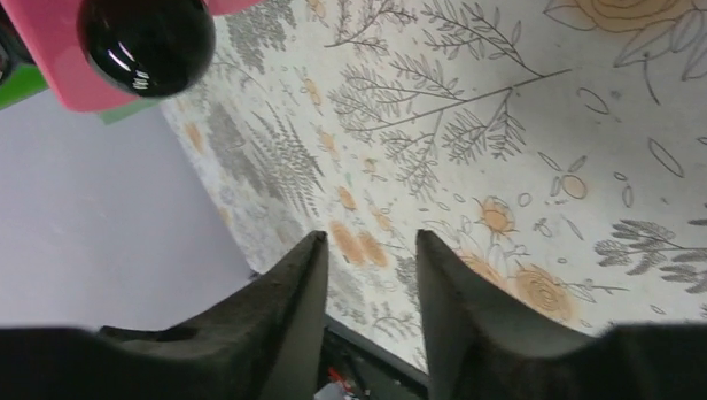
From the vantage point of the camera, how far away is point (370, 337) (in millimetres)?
457

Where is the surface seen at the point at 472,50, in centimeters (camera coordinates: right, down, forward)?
(4.1, -5.1, 16.6)

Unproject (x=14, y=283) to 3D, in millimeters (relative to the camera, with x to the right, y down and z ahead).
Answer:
(-501, 122, 755)

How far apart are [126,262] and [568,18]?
824 mm

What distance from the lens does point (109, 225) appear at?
0.806 metres

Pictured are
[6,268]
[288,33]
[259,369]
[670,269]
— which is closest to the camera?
[259,369]

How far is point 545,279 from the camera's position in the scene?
0.200 meters

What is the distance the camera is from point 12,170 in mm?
745

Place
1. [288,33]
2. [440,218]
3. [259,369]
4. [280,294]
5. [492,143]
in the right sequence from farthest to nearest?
[288,33]
[440,218]
[492,143]
[280,294]
[259,369]

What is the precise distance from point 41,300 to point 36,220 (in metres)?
0.122

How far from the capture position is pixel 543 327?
0.245 feet

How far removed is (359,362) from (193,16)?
472 mm

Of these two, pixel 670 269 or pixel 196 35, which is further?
pixel 670 269

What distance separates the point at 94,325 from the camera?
0.807 meters

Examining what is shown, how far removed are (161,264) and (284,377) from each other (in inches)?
33.02

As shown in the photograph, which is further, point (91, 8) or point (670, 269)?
point (670, 269)

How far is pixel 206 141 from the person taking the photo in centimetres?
60.4

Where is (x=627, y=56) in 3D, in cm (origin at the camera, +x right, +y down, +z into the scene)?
(7.1, -3.7, 12.3)

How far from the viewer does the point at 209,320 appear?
0.083m

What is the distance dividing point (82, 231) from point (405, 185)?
70.1cm

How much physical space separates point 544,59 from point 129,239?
2.631 ft

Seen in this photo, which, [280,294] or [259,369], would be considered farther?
[280,294]

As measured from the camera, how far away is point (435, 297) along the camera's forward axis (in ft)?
0.299
